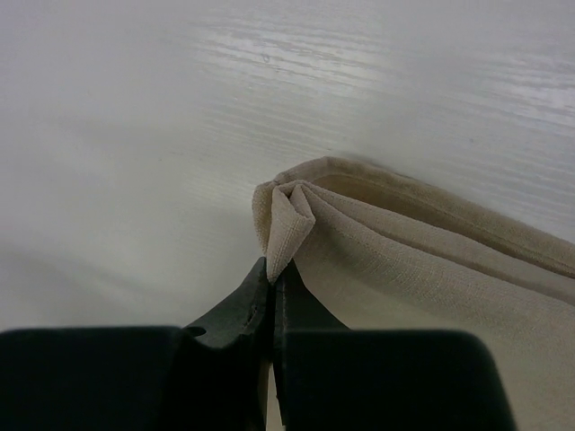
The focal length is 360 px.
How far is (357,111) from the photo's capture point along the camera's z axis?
0.587 feet

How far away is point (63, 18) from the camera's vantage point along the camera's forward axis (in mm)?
212

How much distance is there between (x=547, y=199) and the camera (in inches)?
6.54

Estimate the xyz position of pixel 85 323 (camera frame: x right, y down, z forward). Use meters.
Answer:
(-0.175, 0.091, 0.302)

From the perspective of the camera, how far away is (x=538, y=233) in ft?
0.561

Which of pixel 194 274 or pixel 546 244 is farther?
pixel 194 274

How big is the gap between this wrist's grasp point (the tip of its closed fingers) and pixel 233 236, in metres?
0.083

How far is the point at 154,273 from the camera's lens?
0.847 ft

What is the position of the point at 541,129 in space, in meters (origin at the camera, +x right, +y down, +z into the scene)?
(0.113, -0.040, 0.158)

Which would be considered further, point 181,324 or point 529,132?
point 181,324

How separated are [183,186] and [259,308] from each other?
6.09 inches

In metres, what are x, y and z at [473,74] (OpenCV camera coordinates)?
(0.083, -0.065, 0.159)

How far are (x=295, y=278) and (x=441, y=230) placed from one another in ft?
0.325

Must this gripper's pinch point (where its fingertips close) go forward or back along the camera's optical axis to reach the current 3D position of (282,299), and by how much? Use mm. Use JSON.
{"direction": "back", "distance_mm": 54}

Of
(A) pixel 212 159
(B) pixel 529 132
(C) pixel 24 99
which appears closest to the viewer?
(B) pixel 529 132

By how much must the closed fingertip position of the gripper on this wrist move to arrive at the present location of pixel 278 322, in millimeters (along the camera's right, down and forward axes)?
(3, 5, -69)

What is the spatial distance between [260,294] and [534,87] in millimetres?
149

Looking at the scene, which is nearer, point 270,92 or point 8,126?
point 270,92

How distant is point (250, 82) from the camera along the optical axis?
0.190 metres

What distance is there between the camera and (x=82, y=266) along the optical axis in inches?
11.01

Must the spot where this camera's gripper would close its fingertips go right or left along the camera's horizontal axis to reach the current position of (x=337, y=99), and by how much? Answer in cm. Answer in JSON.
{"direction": "right", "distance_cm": 3.0}

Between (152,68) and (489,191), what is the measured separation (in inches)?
7.68

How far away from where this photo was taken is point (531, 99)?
155 millimetres

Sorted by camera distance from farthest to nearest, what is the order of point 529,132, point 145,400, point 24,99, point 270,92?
point 24,99 > point 270,92 > point 529,132 > point 145,400

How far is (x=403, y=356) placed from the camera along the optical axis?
0.032m

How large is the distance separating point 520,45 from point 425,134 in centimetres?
5.1

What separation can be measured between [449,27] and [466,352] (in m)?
0.166
